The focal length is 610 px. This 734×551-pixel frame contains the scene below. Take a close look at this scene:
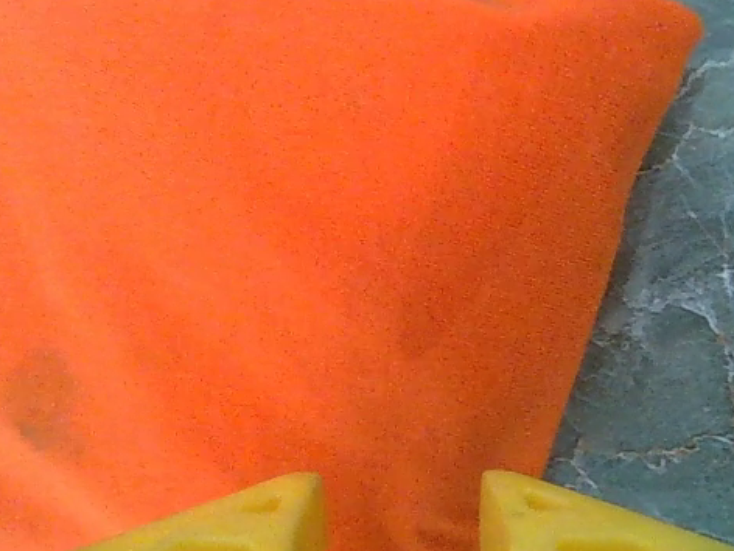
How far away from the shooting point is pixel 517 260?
0.110 metres

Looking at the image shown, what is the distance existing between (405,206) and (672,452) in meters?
0.068

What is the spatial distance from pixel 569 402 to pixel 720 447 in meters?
0.027

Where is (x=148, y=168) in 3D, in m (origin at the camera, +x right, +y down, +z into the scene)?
(-0.052, -0.025, 0.148)

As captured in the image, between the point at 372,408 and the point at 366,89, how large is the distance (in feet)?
0.210

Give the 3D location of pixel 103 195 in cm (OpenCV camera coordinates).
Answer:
(-6.6, -2.0, 15.5)

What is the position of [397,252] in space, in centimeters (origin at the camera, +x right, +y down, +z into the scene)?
(0.6, -0.4, 11.9)

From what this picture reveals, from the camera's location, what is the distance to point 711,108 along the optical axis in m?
0.101

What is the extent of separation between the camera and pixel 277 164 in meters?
0.132

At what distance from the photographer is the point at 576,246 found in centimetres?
10.6

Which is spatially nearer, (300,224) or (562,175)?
(562,175)

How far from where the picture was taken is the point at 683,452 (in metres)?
0.109

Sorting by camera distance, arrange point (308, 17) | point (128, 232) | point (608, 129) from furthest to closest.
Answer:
point (128, 232) > point (308, 17) > point (608, 129)

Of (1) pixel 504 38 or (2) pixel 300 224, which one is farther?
(2) pixel 300 224

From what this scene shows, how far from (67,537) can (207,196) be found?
10.5 centimetres

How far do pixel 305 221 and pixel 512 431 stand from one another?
6.0 centimetres

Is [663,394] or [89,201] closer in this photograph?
[663,394]

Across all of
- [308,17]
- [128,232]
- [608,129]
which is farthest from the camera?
[128,232]

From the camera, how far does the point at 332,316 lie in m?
0.127

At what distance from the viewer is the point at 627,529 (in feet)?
0.227

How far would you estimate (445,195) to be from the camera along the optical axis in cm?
11.3

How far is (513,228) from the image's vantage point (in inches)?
4.30
